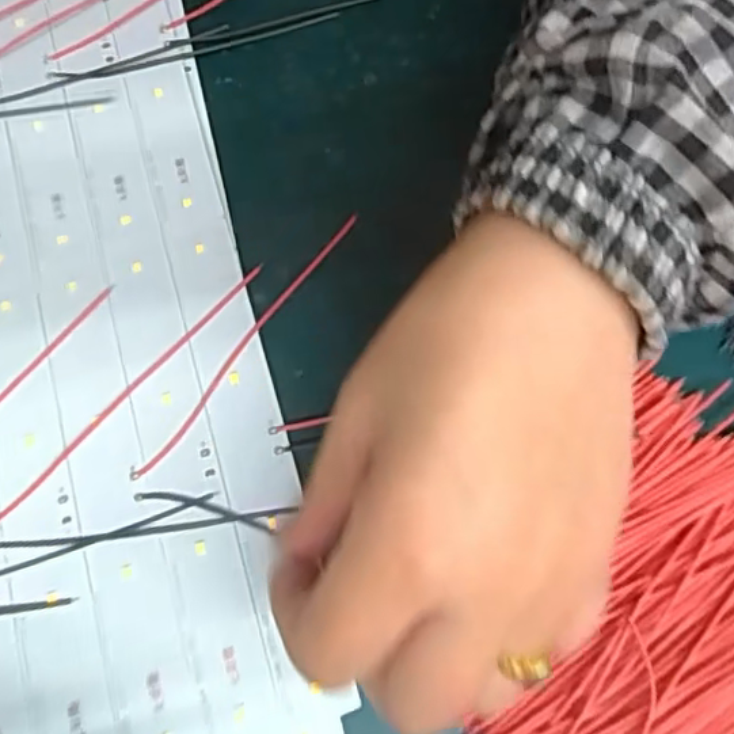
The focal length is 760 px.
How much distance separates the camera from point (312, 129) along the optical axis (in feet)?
0.935

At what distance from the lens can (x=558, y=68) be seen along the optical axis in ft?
0.617

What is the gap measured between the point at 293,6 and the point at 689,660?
0.881ft

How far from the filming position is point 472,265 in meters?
0.181

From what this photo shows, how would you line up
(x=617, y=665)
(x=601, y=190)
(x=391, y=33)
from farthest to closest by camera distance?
(x=391, y=33) > (x=617, y=665) > (x=601, y=190)

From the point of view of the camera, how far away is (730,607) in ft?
0.800

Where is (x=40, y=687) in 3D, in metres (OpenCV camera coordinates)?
(-0.096, 0.091, 0.245)

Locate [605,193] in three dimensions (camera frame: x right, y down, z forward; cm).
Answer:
(5.7, -4.2, 17.6)

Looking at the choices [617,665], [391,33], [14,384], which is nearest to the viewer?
[617,665]

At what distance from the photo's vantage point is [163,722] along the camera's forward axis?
244 millimetres

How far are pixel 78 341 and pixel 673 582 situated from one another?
8.13 inches

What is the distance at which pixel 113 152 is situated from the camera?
276 millimetres

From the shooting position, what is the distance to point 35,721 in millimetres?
243

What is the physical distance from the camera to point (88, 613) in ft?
0.814

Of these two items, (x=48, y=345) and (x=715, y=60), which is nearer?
(x=715, y=60)

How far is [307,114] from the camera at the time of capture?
0.286m

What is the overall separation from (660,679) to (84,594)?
17.2 centimetres

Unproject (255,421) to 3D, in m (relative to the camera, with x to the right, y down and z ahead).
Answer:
(-0.037, 0.015, 0.260)

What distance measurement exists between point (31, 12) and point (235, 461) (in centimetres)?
19.6

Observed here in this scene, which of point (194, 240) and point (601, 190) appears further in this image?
point (194, 240)

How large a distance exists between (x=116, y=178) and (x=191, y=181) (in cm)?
2.8

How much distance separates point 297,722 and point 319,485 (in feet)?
0.246

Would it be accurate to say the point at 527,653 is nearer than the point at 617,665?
Yes
